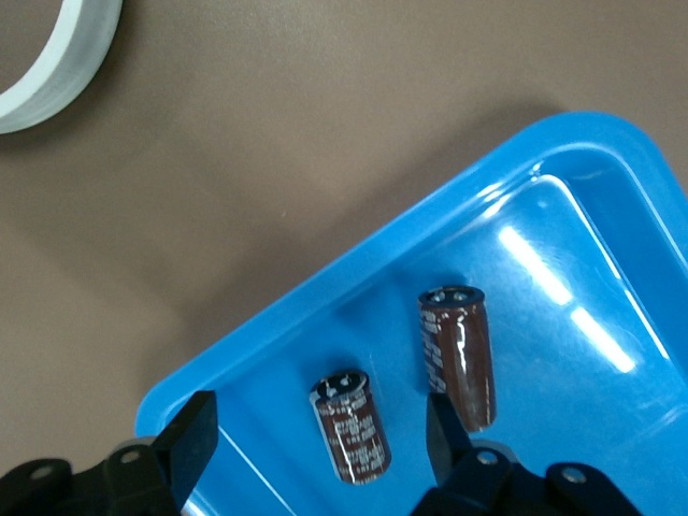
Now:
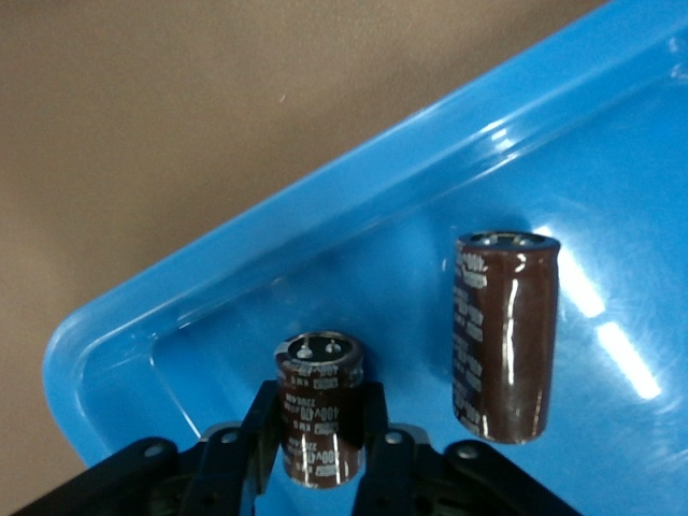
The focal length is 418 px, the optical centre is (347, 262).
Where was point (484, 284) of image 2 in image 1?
[438, 329]
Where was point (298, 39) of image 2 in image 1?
[292, 173]
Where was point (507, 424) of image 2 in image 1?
[469, 418]
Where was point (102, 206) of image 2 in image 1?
[160, 300]
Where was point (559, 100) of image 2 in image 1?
[466, 213]
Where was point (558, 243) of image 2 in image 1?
[483, 294]
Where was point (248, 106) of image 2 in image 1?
[262, 221]
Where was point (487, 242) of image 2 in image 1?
[437, 299]
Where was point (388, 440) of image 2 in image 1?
on the gripper
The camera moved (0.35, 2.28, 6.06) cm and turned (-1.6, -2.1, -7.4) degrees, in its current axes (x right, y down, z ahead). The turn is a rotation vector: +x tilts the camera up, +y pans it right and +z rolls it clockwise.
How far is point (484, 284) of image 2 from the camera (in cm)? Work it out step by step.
In image 1: (438, 329)
Lens distortion: small
Corrected for the turn = (438, 329) rotated by (1.6, 2.1, 7.4) degrees = (445, 330)
Disparity in y = 330 - 284 = 46 px
Pixels from centre = 330 - 262 = 68 px
Depth = (focal length × move down - pixels from centre × move ahead) / disparity = (418 × 2.28 - 68 × 6.06) / 46 = (953.04 - 412.08) / 46 = 540.96 / 46 = 11.8 cm
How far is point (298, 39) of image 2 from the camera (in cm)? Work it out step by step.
In image 1: (292, 173)
Lens distortion: small
Corrected for the turn = (292, 173) rotated by (1.6, 2.1, 7.4) degrees = (320, 156)
Disparity in y = 156 - 39 = 117 px
Pixels from centre = 156 - 262 = -106 px
Depth = (focal length × move down - pixels from centre × move ahead) / disparity = (418 × 2.28 - (-106) × 6.06) / 117 = (953.04 - (-642.36)) / 117 = 1595.4 / 117 = 13.6 cm
